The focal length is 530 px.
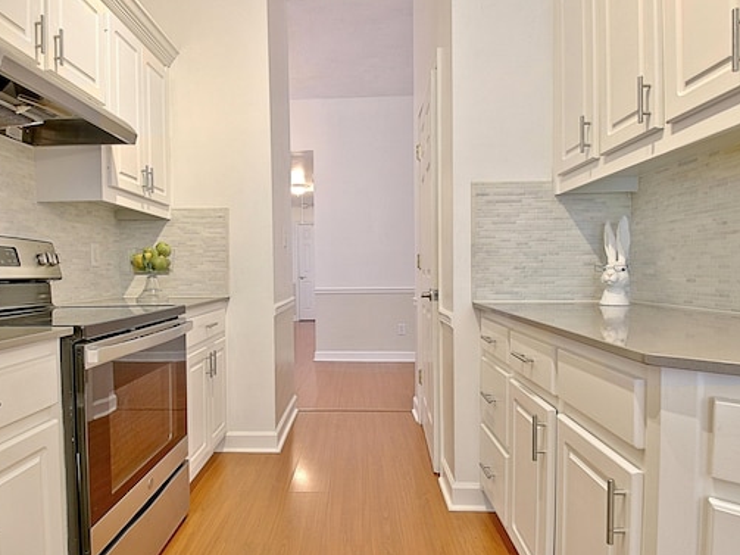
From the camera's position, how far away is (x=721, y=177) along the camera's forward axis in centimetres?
177

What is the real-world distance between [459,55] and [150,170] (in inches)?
62.6

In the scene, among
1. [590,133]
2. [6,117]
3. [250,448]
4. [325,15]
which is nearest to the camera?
[6,117]

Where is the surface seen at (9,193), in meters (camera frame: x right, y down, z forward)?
(-1.44, -0.34, 2.04)

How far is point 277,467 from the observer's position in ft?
9.10

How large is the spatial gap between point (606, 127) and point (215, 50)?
2165mm

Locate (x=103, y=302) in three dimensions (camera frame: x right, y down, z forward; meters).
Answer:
(-1.28, 0.12, 2.47)

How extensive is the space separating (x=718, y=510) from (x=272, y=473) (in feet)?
7.11

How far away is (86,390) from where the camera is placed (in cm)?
139

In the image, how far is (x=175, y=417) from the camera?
209 centimetres

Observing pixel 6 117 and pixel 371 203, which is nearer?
pixel 6 117

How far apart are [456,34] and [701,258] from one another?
1272mm

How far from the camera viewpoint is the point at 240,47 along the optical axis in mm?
3001

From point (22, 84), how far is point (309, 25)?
10.7ft

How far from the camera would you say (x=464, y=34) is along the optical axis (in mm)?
2279

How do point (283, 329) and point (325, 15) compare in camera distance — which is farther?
point (325, 15)

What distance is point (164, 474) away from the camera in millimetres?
1925

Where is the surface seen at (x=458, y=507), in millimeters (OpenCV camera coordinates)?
(372, 980, 2299)

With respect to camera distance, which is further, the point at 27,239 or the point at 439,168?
the point at 439,168

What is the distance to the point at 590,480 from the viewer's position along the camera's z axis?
122 centimetres

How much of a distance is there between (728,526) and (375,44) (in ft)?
14.9

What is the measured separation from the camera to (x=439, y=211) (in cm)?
263

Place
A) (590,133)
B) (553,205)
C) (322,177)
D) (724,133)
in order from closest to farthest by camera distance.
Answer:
(724,133)
(590,133)
(553,205)
(322,177)
